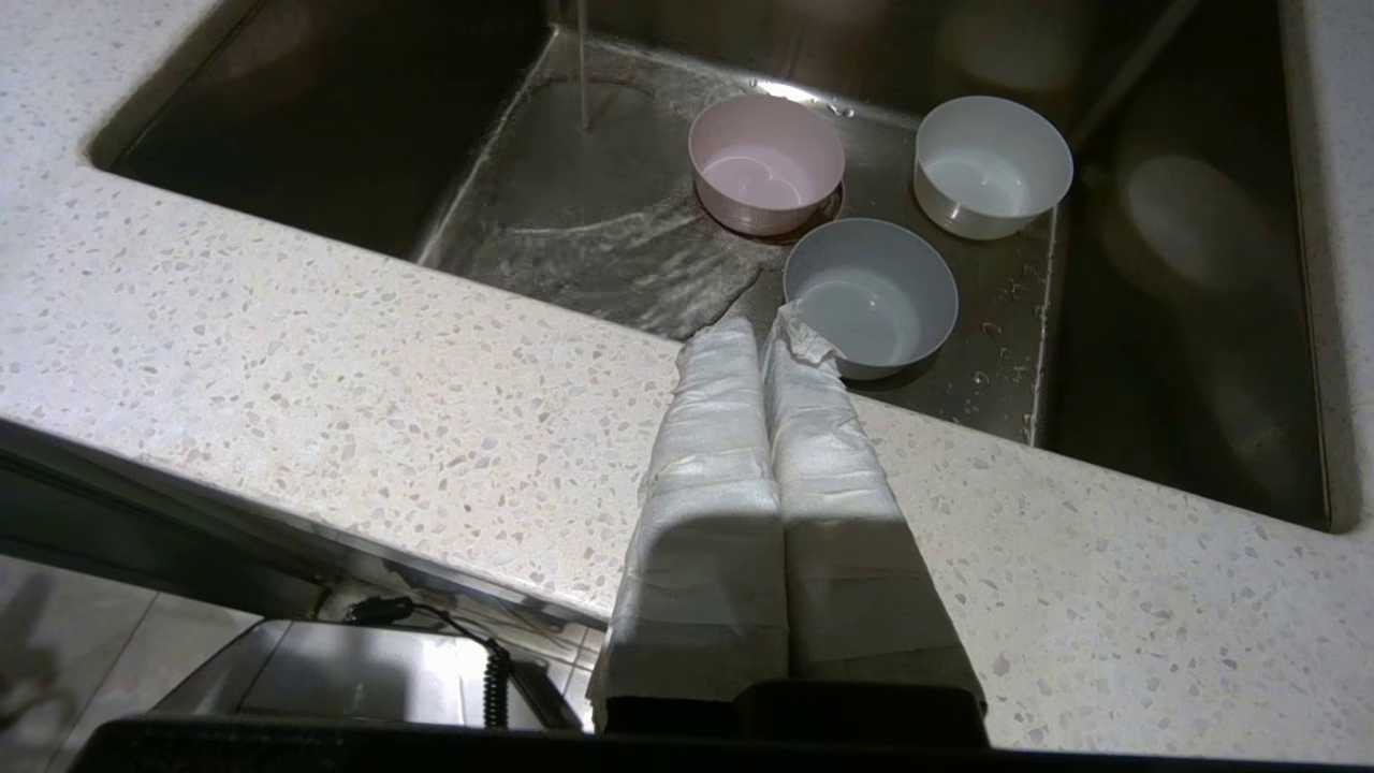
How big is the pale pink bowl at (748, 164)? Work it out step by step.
Physical span ≈ 11.7 cm
Opposite edges: (693, 164), (844, 164)
Span in pixels = 844 - 693 = 151 px
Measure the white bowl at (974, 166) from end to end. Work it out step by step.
Physical span ≈ 11.2 cm
Opposite edges: (916, 162), (1072, 174)
Span in pixels = sqrt((1072 - 916)^2 + (174 - 162)^2) = 156 px
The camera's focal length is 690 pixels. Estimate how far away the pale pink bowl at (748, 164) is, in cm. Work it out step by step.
Depth = focal length * physical span / span in pixels = 690 * 11.7 / 151 = 53.5 cm
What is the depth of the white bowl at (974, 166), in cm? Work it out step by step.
Depth = focal length * physical span / span in pixels = 690 * 11.2 / 156 = 49.5 cm
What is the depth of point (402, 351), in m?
0.24
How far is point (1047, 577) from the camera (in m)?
0.22
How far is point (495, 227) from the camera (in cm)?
53.6
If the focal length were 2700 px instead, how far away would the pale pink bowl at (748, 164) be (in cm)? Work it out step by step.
Depth = focal length * physical span / span in pixels = 2700 * 11.7 / 151 = 209.2 cm
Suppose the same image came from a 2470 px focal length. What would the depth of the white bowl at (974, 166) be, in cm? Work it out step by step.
Depth = focal length * physical span / span in pixels = 2470 * 11.2 / 156 = 177.3 cm
